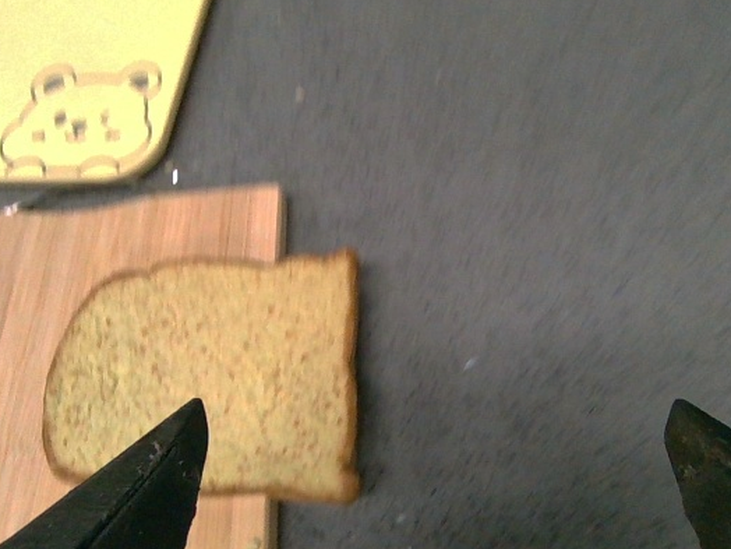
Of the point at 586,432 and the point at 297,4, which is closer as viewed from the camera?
the point at 586,432

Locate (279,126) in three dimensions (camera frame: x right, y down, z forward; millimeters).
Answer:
(-54, -93, 356)

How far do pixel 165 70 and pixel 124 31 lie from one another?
60 mm

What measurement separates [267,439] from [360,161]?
174 millimetres

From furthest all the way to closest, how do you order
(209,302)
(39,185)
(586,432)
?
1. (39,185)
2. (209,302)
3. (586,432)

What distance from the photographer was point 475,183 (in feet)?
1.036

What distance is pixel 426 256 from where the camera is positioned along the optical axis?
29.8 cm

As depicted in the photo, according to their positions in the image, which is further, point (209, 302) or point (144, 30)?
point (144, 30)

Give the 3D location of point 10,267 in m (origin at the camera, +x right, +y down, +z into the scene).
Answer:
(-0.197, -0.004, 0.313)

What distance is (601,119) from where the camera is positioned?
32.6cm

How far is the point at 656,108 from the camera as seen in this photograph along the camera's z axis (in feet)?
1.065

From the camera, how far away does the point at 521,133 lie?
0.328 meters

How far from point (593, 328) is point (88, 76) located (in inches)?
14.48

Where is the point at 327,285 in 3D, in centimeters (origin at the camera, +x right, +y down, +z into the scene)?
(-1.8, 0.5, 26.3)

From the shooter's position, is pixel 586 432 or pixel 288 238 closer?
pixel 586 432

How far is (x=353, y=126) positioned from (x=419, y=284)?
117mm

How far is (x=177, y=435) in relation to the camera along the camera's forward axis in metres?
0.087

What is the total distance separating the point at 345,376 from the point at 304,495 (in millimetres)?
51

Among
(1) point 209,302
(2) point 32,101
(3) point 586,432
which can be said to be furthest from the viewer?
(2) point 32,101

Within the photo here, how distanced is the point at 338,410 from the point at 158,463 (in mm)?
158

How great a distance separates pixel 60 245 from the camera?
315mm

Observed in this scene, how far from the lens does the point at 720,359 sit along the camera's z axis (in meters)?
0.254

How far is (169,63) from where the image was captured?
388mm
